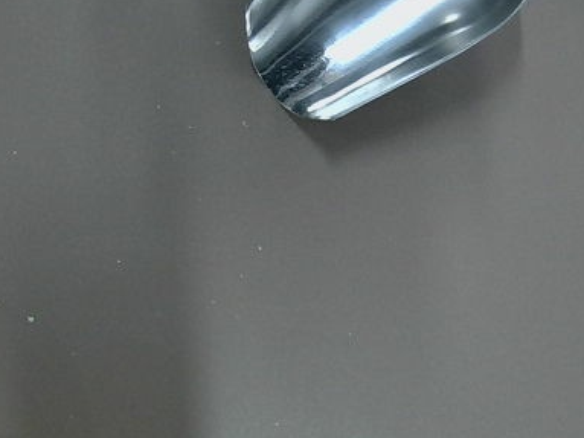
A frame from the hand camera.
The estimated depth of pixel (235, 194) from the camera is 355 mm.
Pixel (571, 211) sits 355 mm from the camera.
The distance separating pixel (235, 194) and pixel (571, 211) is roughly 170 mm.
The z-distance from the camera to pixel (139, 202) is 355 mm.
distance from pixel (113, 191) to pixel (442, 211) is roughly 167 mm
